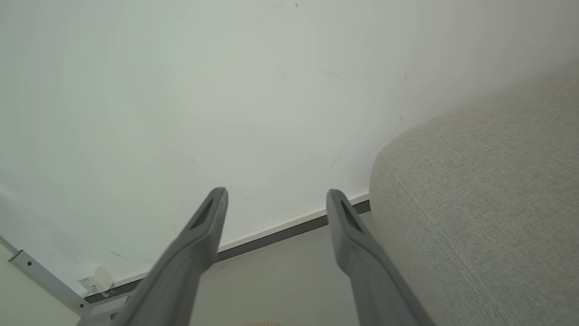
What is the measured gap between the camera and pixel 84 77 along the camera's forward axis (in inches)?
23.49

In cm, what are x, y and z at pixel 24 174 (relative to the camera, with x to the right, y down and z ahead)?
(-81.3, 3.1, 70.4)

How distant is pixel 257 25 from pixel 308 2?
0.389 ft

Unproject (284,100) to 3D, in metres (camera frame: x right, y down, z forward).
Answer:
(-0.014, -0.156, 0.636)

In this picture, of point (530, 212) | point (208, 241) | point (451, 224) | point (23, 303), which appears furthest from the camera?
point (23, 303)

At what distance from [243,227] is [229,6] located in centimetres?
60.7

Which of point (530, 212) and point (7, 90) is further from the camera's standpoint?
point (7, 90)

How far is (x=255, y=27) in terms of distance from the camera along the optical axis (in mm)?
566

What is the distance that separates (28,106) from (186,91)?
0.44m

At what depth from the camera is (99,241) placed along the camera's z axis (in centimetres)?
82.1

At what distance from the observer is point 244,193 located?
0.75 m

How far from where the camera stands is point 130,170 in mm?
707

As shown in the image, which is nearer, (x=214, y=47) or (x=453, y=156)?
(x=453, y=156)

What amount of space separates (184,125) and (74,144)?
1.089 feet

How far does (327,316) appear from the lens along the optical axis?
0.56 m

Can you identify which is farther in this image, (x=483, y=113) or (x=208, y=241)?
(x=483, y=113)

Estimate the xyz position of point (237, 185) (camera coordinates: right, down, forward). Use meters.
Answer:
(-0.158, 0.068, 0.739)

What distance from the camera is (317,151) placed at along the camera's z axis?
69.9cm

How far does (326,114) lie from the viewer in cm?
65.5

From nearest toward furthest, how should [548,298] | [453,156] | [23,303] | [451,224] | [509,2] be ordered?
[548,298] → [451,224] → [453,156] → [509,2] → [23,303]

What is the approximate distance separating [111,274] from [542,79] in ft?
4.25

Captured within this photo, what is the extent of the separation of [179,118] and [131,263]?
60.7 cm

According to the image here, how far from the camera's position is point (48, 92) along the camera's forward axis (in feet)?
2.00
